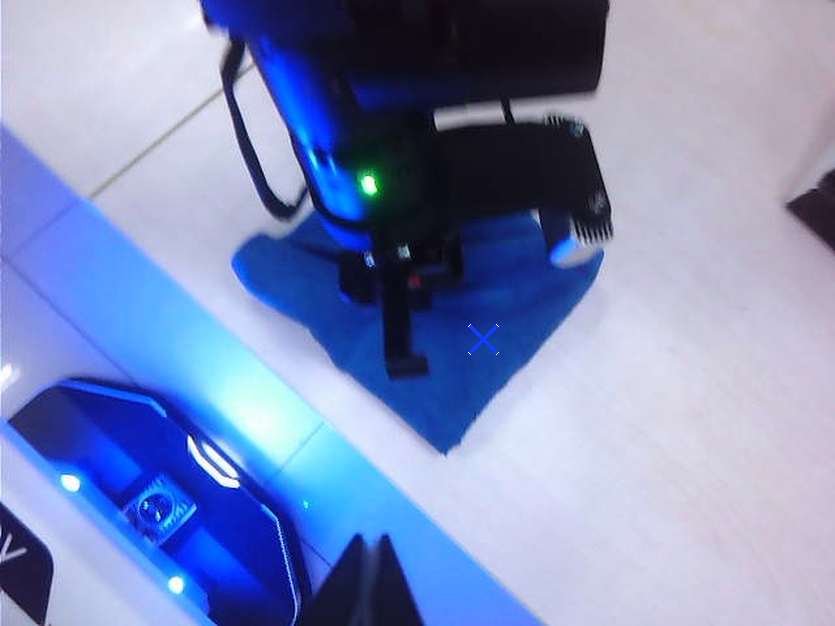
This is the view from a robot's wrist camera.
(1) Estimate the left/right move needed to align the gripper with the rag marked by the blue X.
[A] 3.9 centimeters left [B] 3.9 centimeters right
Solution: [B] 3.9 centimeters right
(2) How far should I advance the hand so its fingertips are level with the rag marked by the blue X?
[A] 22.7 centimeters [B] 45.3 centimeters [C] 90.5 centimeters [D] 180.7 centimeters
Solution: [A] 22.7 centimeters
